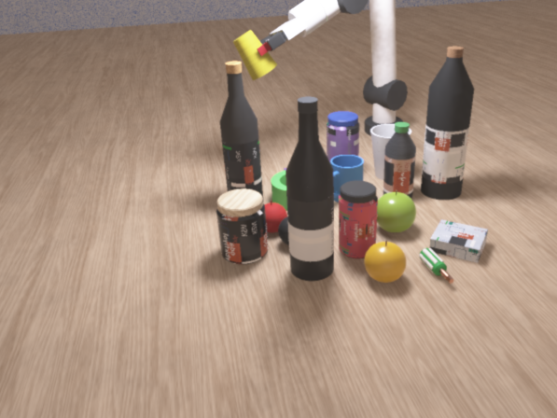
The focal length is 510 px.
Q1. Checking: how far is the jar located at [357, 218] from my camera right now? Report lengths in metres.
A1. 0.863 m.

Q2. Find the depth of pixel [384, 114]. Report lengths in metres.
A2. 1.401 m.

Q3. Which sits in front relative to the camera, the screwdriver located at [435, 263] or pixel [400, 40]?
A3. The screwdriver located at [435, 263].

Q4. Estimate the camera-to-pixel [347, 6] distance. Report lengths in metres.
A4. 1.107 m.

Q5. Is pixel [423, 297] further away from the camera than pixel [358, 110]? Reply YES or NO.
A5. NO.

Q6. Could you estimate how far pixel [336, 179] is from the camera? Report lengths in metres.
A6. 1.076 m.

